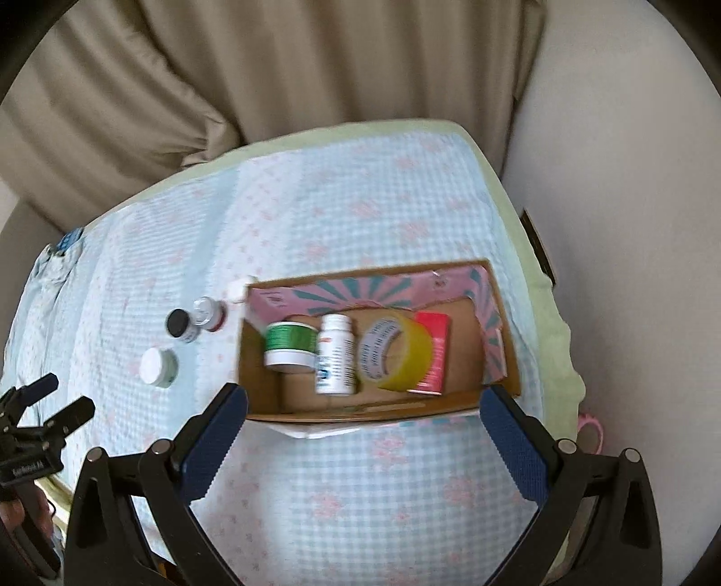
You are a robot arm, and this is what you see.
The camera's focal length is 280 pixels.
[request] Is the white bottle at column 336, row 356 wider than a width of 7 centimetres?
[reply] no
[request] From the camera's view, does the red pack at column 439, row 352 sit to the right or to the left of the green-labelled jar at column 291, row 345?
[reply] right
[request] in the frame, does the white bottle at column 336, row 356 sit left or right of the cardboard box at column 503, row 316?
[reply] left
